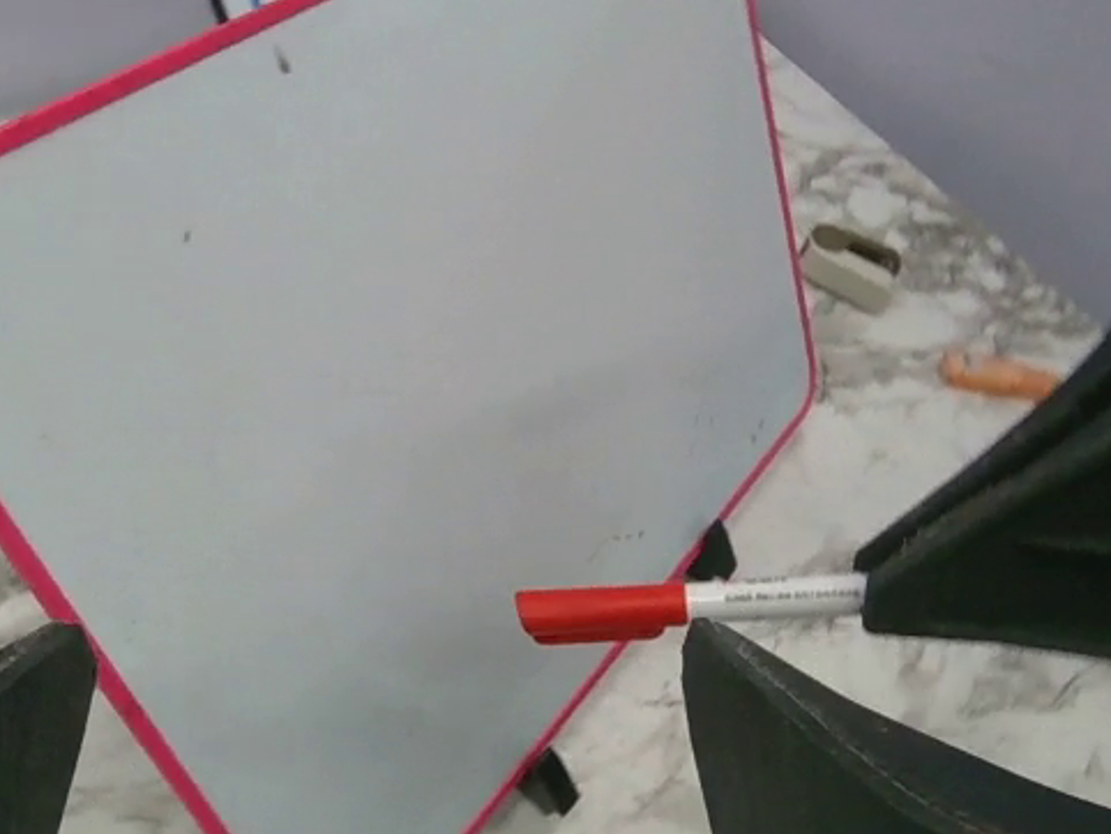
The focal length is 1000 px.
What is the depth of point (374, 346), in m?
0.329
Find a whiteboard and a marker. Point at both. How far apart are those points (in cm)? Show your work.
Whiteboard: at (326, 323), depth: about 31.3 cm
Marker: at (570, 616), depth: about 24.7 cm
Difference in the image plane: about 10.9 cm
Depth difference = 31.3 - 24.7 = 6.6 cm
Straight-line distance = sqrt(difference in the image plane^2 + depth difference^2) = sqrt(10.9^2 + 6.6^2) = 12.7 cm
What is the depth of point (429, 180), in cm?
33.5
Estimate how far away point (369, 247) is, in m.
0.322
